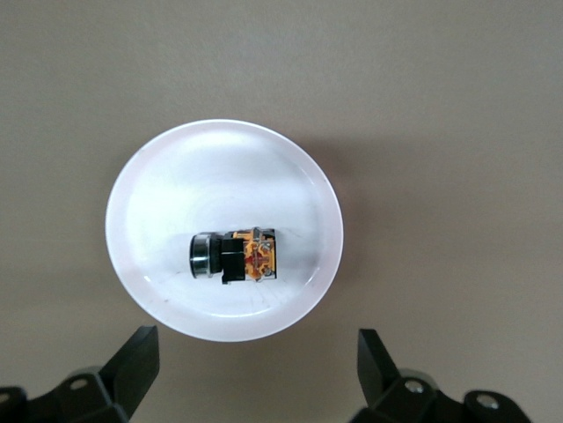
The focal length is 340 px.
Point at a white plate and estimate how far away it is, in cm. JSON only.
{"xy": [217, 175], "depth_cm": 26.9}
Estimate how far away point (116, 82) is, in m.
0.250
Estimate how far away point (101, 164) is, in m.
0.267
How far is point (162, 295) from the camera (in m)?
0.292
